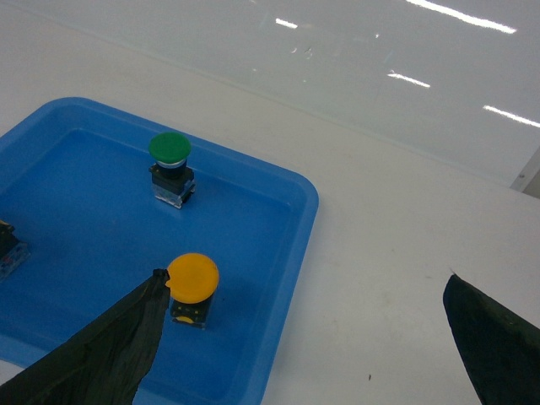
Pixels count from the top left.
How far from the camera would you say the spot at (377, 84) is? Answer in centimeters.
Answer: Roughly 47.3 centimeters.
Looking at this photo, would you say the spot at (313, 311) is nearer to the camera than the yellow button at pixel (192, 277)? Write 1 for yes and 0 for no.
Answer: 0
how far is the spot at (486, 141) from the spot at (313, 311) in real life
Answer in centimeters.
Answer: Roughly 36.8 centimeters.
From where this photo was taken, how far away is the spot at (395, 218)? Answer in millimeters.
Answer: Roughly 409 millimeters.
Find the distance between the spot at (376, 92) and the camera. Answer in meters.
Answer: Roughly 0.478 meters.
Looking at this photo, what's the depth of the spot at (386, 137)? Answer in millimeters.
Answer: Roughly 504 millimeters.
